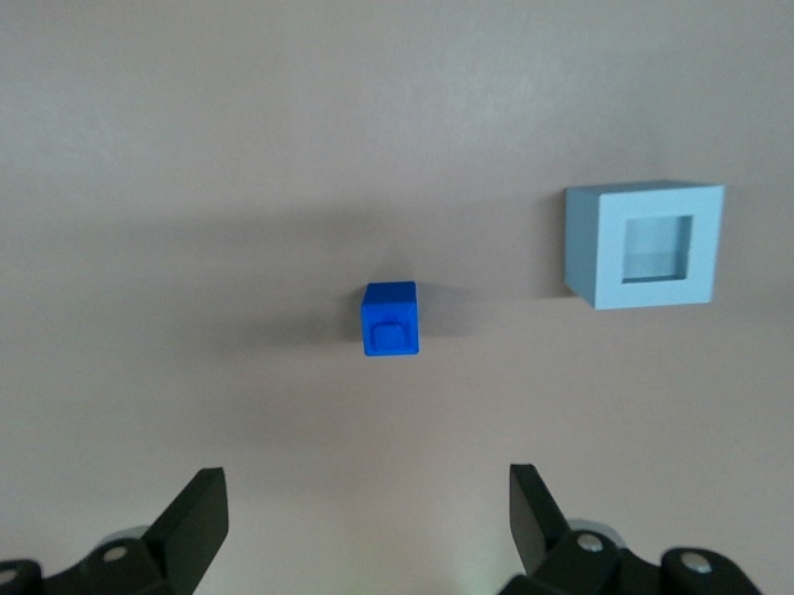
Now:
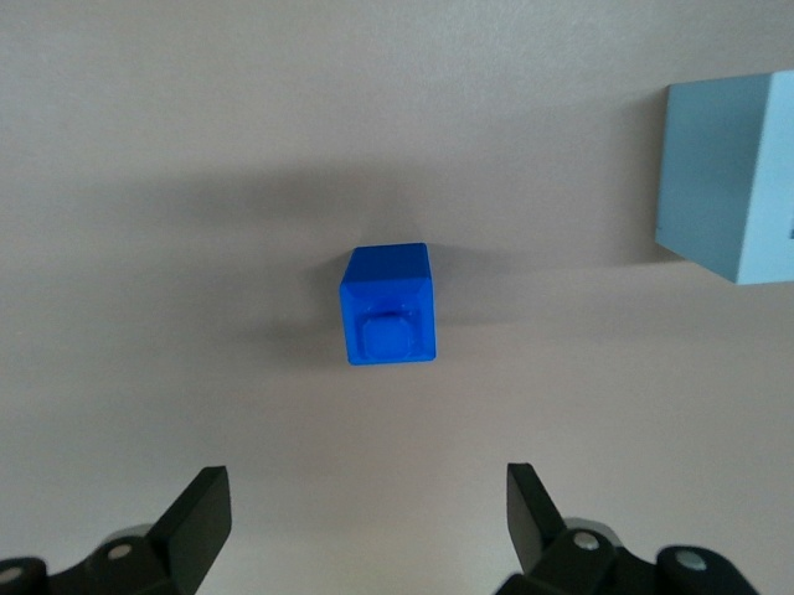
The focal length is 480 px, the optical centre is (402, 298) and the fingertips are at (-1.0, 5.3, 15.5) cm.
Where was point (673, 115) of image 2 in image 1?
[568, 206]
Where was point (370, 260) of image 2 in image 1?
[379, 291]
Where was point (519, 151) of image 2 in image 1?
[474, 225]
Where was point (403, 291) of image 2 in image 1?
[399, 310]
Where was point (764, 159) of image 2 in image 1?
[602, 238]
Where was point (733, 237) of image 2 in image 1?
[592, 281]
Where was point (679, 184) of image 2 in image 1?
[572, 248]
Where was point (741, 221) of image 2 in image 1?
[594, 272]
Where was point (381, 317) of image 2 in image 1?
[386, 325]
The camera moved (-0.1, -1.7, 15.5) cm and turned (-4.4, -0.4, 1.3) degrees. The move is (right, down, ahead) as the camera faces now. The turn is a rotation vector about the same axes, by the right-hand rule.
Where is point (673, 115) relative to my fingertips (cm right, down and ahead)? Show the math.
Same point in image 1: (568, 206)
Lens distortion: small
Without the rotation = (568, 206) rotated by (4.4, 0.4, -1.3) degrees = (572, 163)
Shift in x = 572 - 673 = -101 px
Pixels from centre = 572 - 402 = 170 px
Depth = (focal length · move right - pixels from centre · move ahead) / shift = (480 · (-0.1) - 170 · 15.5) / (-101) = (-48 - 2635) / (-101) = -2683 / (-101) = 26.6 cm
Right of the camera ≈ 15.2 cm
Down from the camera ≈ -10.3 cm
From the fingertips = (right, down, depth) - fingertips = (15.2, -10.3, 26.6) - (-1.0, 5.3, 15.5) = (16.2, -15.6, 11.1) cm
Between the fingers? no
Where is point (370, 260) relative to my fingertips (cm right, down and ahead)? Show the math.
Same point in image 1: (379, 291)
Lens distortion: small, but the parallax is too slight for a reliable depth
Depth by eye ≈ 26.7 cm
Right of the camera = (x - centre x) · depth / focal length = (370 - 402) · 26.7 / 480 = -1.8 cm
Down from the camera = (y - centre y) · depth / focal length = (260 - 298) · 26.7 / 480 = -2.1 cm
From the fingertips = (right, down, depth) - fingertips = (-1.8, -2.1, 26.7) - (-1.0, 5.3, 15.5) = (-0.8, -7.4, 11.2) cm
Between the fingers? no
